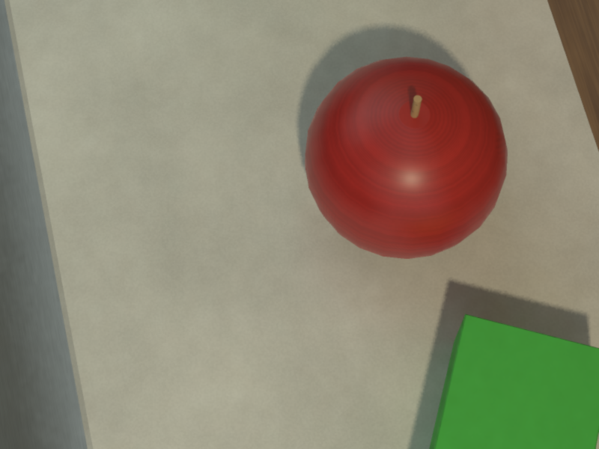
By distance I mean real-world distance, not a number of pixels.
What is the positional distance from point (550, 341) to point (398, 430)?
0.194ft

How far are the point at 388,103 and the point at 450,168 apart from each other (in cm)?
2.8

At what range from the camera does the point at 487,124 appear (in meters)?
0.42

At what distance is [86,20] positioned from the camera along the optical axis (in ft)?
1.63

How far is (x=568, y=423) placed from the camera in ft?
1.34

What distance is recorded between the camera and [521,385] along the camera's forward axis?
412mm

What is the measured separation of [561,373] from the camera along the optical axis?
1.358 ft

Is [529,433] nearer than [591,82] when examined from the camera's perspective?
Yes

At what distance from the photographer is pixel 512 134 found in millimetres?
480

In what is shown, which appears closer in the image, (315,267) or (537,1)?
(315,267)

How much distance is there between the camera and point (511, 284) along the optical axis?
1.499 feet

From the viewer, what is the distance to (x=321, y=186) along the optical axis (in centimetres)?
42.6

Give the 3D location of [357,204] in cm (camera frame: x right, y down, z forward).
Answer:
(1.8, -0.6, 41.7)

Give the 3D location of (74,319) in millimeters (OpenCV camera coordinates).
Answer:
(-77, 32, 449)

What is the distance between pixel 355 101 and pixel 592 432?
0.416 feet

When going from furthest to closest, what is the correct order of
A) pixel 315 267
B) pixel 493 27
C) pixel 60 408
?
pixel 60 408 → pixel 493 27 → pixel 315 267

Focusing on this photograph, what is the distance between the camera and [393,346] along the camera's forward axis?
447 millimetres

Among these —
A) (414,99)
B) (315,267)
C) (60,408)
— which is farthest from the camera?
(60,408)

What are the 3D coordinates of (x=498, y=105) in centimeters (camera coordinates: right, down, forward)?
(7.3, -4.4, 48.4)

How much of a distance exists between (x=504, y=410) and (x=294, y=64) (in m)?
0.16

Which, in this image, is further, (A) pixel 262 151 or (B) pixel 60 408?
(B) pixel 60 408

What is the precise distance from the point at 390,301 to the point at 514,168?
69 mm
